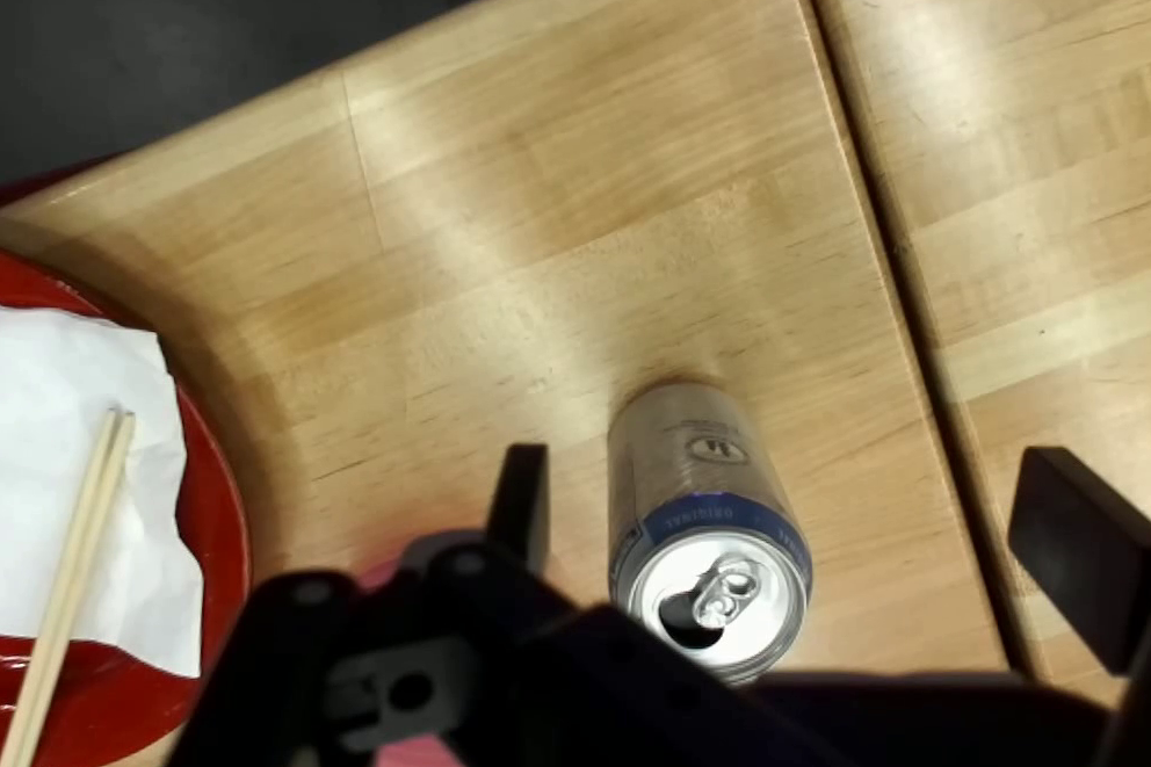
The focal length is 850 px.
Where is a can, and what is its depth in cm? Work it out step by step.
Position in the image: (711, 559)
Opposite edges: (609, 532), (801, 532)
Apparent span = 801 - 609 = 192 px
Real span ≈ 6.1 cm
Distance from the camera = focal length · real span / apparent span = 850 · 6.1 / 192 = 27.0 cm
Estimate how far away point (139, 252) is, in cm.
34.0
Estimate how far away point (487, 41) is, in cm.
31.7
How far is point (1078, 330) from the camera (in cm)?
35.8
